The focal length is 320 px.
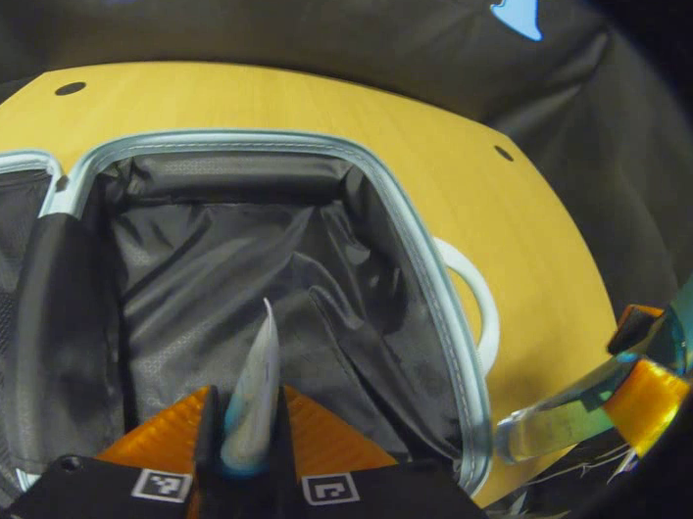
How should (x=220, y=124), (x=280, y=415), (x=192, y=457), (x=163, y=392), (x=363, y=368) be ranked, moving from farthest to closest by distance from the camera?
(x=220, y=124)
(x=363, y=368)
(x=163, y=392)
(x=280, y=415)
(x=192, y=457)

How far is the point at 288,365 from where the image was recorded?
7.33 inches

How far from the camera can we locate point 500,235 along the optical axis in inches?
15.61

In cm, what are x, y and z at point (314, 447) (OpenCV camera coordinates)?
(-0.6, 7.0, 8.7)

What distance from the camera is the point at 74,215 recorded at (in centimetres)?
12.1

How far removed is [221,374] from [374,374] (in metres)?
0.099

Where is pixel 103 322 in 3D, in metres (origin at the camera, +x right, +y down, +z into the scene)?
(-0.128, 0.040, 0.128)

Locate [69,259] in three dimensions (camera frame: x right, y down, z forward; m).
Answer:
(-0.135, -0.001, 0.111)

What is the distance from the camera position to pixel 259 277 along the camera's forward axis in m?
0.212

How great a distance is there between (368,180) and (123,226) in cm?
19.0

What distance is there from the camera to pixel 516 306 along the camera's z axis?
0.330m

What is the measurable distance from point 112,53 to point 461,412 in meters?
0.692

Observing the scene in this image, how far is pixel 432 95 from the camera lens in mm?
588

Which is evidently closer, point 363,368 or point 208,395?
point 208,395

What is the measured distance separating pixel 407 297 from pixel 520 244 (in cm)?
30.9

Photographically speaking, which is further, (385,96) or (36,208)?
(385,96)

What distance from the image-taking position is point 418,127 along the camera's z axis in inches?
19.69

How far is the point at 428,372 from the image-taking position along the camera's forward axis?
17.6 centimetres

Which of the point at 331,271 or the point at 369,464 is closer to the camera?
the point at 369,464

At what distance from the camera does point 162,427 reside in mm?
82

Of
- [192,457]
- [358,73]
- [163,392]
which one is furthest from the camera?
[358,73]

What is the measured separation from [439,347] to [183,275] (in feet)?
0.567

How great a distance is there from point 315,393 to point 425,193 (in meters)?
0.295
